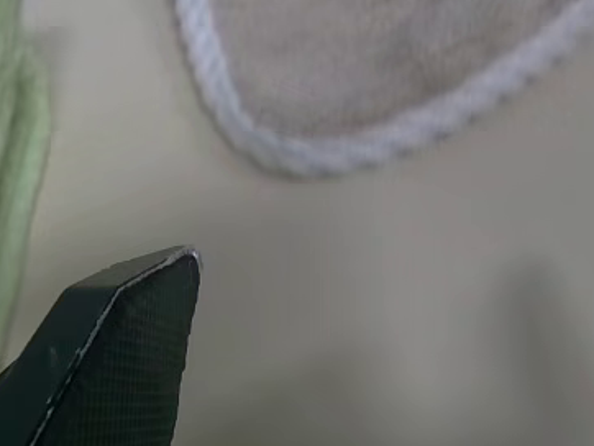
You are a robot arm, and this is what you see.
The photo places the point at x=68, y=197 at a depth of 17.1 cm.
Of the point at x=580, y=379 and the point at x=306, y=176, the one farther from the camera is the point at x=306, y=176.
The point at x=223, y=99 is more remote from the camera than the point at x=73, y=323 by 10.4 cm.
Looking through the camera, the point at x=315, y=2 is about 18.5 cm away.
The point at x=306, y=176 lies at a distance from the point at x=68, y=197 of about 6.2 cm.
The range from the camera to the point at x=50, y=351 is 6.9 cm.
